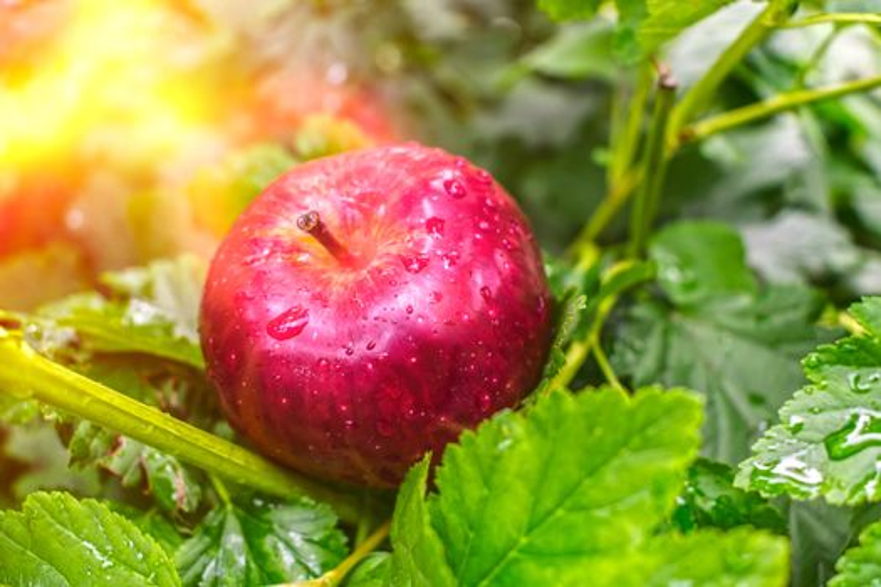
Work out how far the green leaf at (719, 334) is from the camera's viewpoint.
37.7cm
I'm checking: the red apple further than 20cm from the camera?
yes
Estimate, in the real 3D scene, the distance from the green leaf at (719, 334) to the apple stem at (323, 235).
10.8cm
